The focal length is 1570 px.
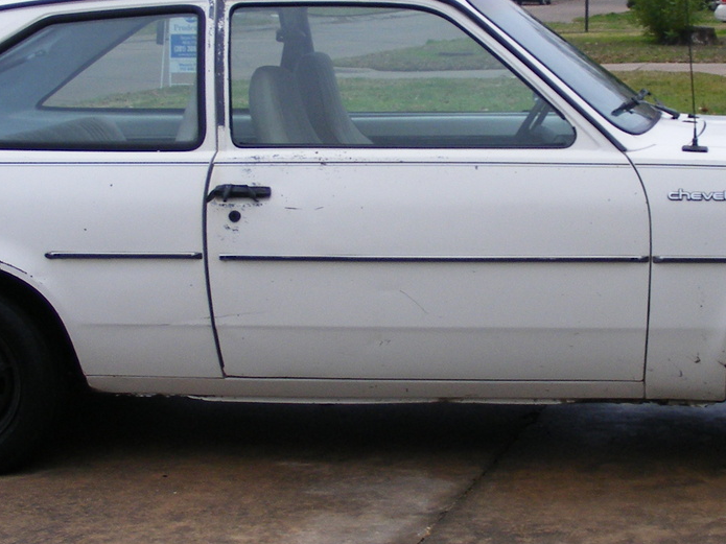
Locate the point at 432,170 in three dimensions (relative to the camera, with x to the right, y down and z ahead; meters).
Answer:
(0.22, -0.32, 4.91)

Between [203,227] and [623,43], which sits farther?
[623,43]

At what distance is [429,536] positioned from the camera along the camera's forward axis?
4.75 m

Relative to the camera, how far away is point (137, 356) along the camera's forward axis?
5193 millimetres

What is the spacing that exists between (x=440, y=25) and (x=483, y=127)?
0.43 meters

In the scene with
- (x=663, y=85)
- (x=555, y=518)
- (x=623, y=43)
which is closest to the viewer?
(x=555, y=518)

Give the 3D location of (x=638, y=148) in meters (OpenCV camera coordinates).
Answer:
(0.87, -0.39, 4.90)

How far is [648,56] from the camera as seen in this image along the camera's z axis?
2725 centimetres

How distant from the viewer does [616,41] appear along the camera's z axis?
3293 cm

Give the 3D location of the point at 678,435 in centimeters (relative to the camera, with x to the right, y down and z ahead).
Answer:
(116, 60, 576)

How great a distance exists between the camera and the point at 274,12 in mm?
5227

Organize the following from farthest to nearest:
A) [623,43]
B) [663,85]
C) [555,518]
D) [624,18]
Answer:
[624,18]
[623,43]
[663,85]
[555,518]

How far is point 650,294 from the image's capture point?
15.9 ft

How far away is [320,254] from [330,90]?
2.00 ft

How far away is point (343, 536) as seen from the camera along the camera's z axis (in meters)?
4.79

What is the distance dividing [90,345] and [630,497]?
71.9 inches

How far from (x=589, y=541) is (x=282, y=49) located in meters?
1.88

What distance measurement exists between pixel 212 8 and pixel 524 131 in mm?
1123

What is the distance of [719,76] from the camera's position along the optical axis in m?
21.8

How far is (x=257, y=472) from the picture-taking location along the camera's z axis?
5454 millimetres

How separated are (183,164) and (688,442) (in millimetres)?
2093

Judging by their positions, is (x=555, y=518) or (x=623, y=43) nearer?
(x=555, y=518)

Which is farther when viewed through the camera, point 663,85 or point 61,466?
point 663,85
